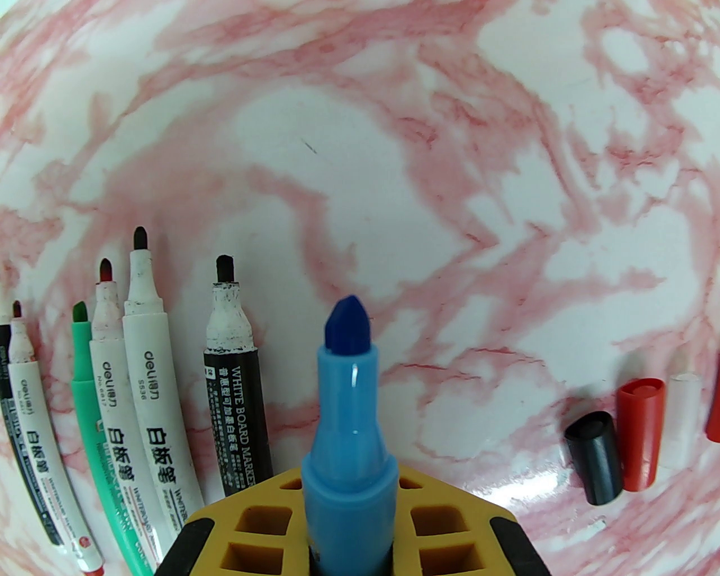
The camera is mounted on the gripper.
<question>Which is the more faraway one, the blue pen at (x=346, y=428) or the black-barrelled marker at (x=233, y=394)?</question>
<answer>That would be the black-barrelled marker.</answer>
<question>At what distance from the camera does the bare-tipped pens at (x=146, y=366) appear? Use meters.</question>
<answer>Close to 0.095m.</answer>
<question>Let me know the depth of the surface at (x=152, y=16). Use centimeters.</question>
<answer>Somewhere near 11.2cm.</answer>
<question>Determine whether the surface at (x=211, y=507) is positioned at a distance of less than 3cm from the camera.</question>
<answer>No.</answer>
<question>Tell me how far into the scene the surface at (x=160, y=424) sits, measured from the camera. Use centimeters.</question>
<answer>The surface at (x=160, y=424) sits about 9.4cm away.</answer>
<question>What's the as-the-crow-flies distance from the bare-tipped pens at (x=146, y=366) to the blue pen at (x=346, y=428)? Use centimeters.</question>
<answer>I get 7.5cm.</answer>
